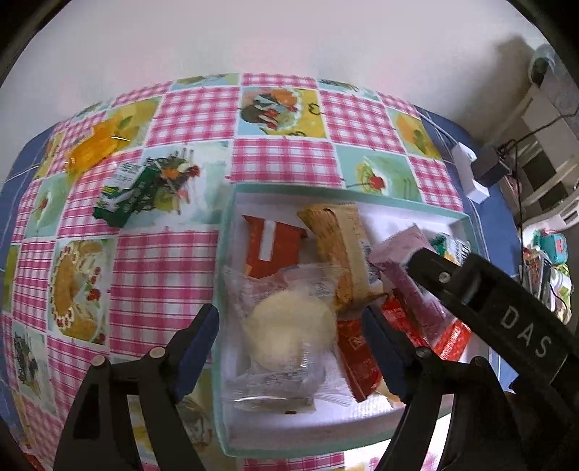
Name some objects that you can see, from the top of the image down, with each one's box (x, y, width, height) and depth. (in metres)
- white power strip: [451, 143, 38, 61], 0.285 m
- green white packet: [93, 162, 67, 66], 0.175 m
- brown snack bag: [297, 203, 86, 111], 0.165 m
- red snack packet: [243, 215, 64, 64], 0.175 m
- pink snack packet: [368, 225, 87, 122], 0.157 m
- clear plastic wrapped bun: [223, 264, 120, 146], 0.121 m
- red snack packet: [337, 319, 45, 83], 0.134 m
- red snack packet: [432, 319, 40, 42], 0.178 m

